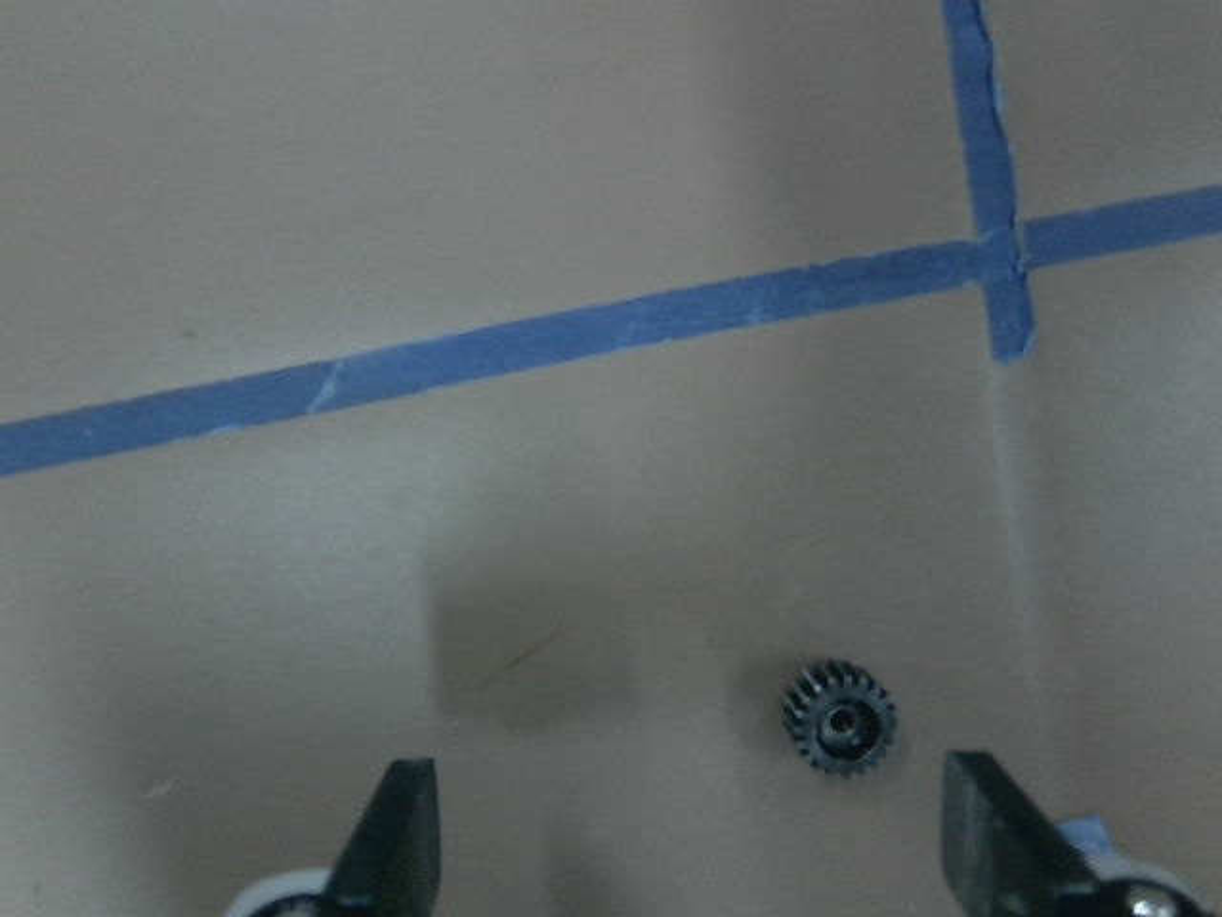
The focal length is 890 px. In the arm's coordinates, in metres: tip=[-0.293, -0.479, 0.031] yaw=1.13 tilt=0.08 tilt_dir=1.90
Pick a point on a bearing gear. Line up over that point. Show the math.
Bearing gear: pixel (842, 721)
Where the gripper would land: (668, 726)
Offset right in the picture ~ 0.036 m
Offset up in the picture ~ 0.001 m
Picture right, in the arm's axes = (cos(yaw), sin(yaw)) = (cos(1.13), sin(1.13)) = (0.427, 0.904)
Picture up, in the arm's axes = (-sin(yaw), cos(yaw)) = (-0.904, 0.427)
Move = offset right * picture right + offset up * picture up = 0.036 * (0.427, 0.904) + 0.001 * (-0.904, 0.427) = (0.014, 0.033) m
Target = tip + move = (-0.293, -0.479) + (0.014, 0.033) = (-0.279, -0.446) m
Distance to move = sqrt(0.014**2 + 0.033**2) = 0.036 m
Lined up before moving (within 0.02 m)? 0.036 >= 0.02, so no
